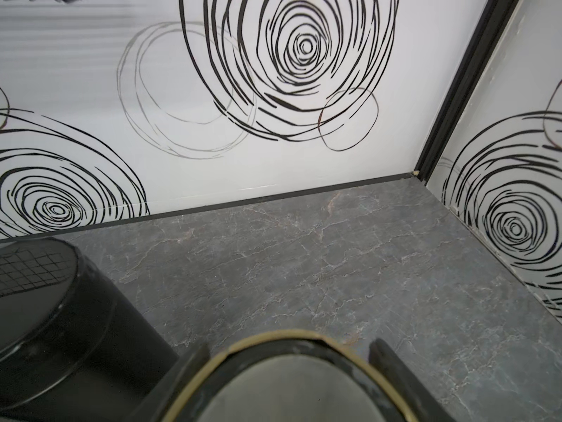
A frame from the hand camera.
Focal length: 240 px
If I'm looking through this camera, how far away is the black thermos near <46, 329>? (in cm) 9.7
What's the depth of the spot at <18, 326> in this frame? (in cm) 9.5
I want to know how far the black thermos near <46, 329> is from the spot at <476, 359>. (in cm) 39.9
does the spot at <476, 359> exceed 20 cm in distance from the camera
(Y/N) Y
